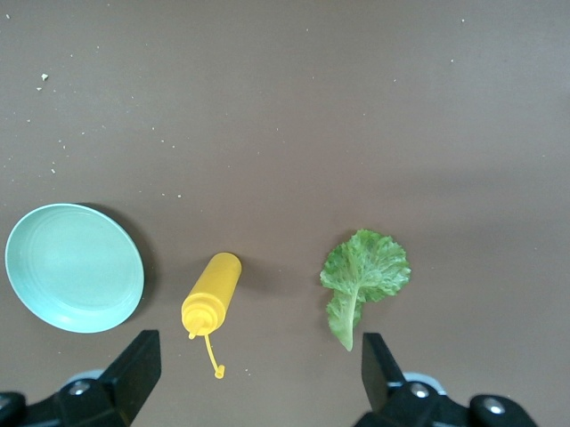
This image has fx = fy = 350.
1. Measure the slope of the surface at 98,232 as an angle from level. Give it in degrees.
8
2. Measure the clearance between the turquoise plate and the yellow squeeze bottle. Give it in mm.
102
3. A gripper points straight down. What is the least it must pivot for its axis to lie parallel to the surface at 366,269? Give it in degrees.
79
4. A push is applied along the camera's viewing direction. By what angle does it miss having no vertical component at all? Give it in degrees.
76
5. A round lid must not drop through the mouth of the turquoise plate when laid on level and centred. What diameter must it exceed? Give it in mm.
188
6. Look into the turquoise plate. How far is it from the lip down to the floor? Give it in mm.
21
